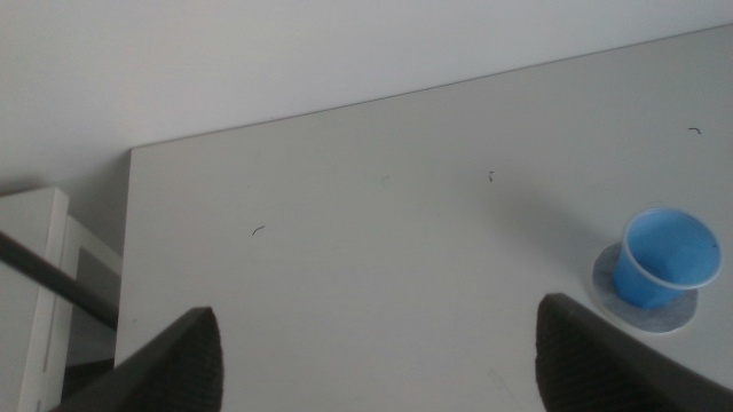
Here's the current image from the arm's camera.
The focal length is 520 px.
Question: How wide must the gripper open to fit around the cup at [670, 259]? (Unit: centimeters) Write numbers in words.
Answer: Nine centimetres

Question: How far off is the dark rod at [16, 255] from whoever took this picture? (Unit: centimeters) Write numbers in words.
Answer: Forty-three centimetres

